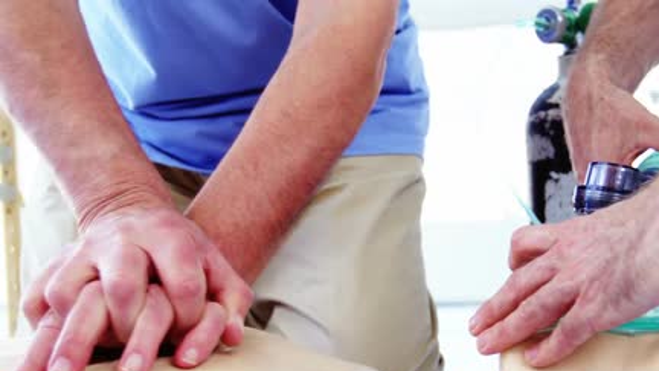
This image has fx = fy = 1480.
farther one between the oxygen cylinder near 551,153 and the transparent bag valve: The oxygen cylinder
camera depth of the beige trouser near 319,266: 1.23 m
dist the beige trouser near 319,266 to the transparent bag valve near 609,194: 0.29 m
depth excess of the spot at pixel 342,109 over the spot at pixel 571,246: 0.16 m
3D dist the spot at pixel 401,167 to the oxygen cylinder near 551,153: 0.26 m
